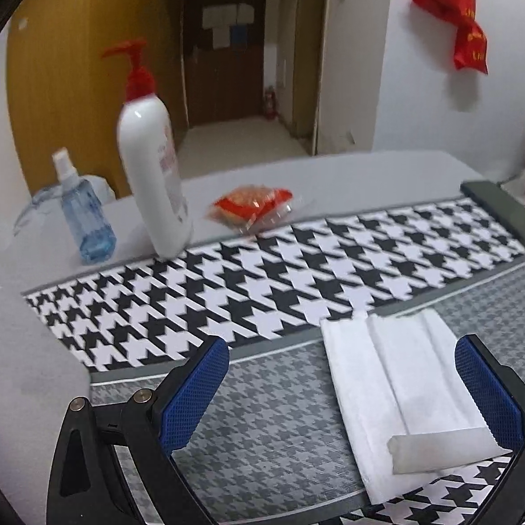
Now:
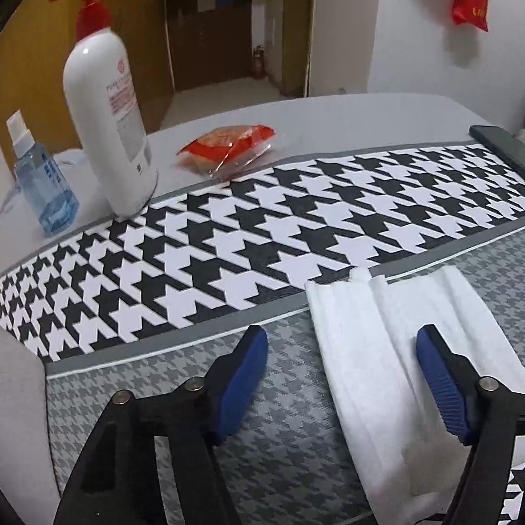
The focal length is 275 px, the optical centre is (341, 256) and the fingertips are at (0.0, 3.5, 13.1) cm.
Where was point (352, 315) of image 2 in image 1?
[353, 344]
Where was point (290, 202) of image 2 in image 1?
[306, 257]
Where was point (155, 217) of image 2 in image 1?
[193, 261]
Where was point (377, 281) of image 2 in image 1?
[372, 320]
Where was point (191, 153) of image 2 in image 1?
[222, 208]
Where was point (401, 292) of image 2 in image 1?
[390, 328]
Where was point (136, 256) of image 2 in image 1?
[179, 293]
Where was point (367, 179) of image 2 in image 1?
[368, 238]
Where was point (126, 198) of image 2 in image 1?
[170, 244]
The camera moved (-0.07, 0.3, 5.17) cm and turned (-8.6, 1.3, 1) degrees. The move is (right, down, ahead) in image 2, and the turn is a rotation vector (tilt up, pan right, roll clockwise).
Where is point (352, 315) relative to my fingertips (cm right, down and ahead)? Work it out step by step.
Same point in image 1: (353, 344)
Lens distortion: too large to triangulate
Estimated depth: about 12.5 cm
Right of the camera = (x - centre x) * depth / focal length = (352 - 341) * 12.5 / 275 = 0.5 cm
Down from the camera = (y - centre y) * depth / focal length = (315 - 256) * 12.5 / 275 = 2.7 cm
Offset = (right, down, depth) - fingertips = (0.5, 2.7, 12.5) - (0.0, 3.5, 13.1) = (0.5, -0.8, -0.6) cm
Between the fingers? yes
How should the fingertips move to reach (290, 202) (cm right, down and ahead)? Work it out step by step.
Same point in image 1: (306, 257)
Lens distortion: too large to triangulate
Estimated depth: about 18.8 cm
Right of the camera: about -3.6 cm
Down from the camera: about -3.8 cm
Offset = (right, down, depth) - fingertips = (-3.6, -3.8, 18.8) - (0.0, 3.5, 13.1) = (-3.6, -7.3, 5.7) cm
Between the fingers? no
